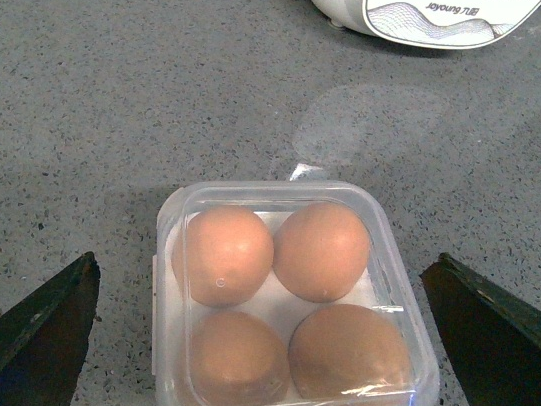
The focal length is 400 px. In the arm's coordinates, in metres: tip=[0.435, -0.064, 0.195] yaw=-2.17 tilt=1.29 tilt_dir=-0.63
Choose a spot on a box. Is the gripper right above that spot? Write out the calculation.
Box: pixel (382, 290)
Going straight down, the gripper lands at: (235, 341)
Gap right in the picture ≈ 0.060 m
Gap up in the picture ≈ 0.025 m
Picture right, in the arm's axes = (cos(yaw), sin(yaw)) = (cos(-2.17), sin(-2.17)) = (-0.564, -0.826)
Picture up, in the arm's axes = (-sin(yaw), cos(yaw)) = (0.826, -0.564)
Move = gap right * picture right + gap up * picture up = 0.060 * (-0.564, -0.826) + 0.025 * (0.826, -0.564) = (-0.013, -0.064) m
New position = tip + move = (0.435, -0.064) + (-0.013, -0.064) = (0.422, -0.128) m
Distance to move = sqrt((-0.013)^2 + (-0.064)^2) = 0.065 m
Lined up (within 0.02 m)? 0.065 >= 0.02, so no
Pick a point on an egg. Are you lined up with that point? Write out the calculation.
Egg: pixel (322, 242)
Going straight down, the gripper lands at: (235, 341)
Gap right in the picture ≈ 0.036 m
Gap up in the picture ≈ 0.041 m
Picture right, in the arm's axes = (cos(yaw), sin(yaw)) = (cos(-2.17), sin(-2.17)) = (-0.564, -0.826)
Picture up, in the arm's axes = (-sin(yaw), cos(yaw)) = (0.826, -0.564)
Move = gap right * picture right + gap up * picture up = 0.036 * (-0.564, -0.826) + 0.041 * (0.826, -0.564) = (0.014, -0.053) m
New position = tip + move = (0.435, -0.064) + (0.014, -0.053) = (0.449, -0.117) m
Distance to move = sqrt(0.014^2 + (-0.053)^2) = 0.055 m
Lined up (within 0.02 m)? 0.055 >= 0.02, so no
